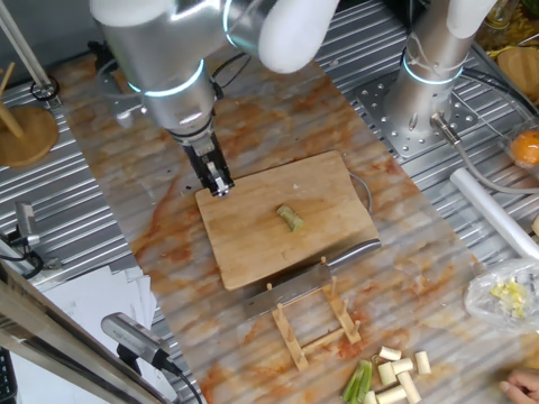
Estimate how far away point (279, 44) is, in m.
0.571
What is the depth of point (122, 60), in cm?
60.5
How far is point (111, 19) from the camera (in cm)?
54.6
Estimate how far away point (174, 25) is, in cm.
57.6
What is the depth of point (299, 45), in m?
0.588
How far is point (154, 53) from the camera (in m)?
0.589
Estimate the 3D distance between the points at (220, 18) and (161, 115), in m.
0.159
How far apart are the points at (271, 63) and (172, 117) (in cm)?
17.1
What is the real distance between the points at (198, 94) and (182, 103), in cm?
2.4
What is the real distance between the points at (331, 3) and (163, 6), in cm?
18.7
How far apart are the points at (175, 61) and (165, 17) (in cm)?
6.0
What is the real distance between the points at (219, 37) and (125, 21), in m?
0.114
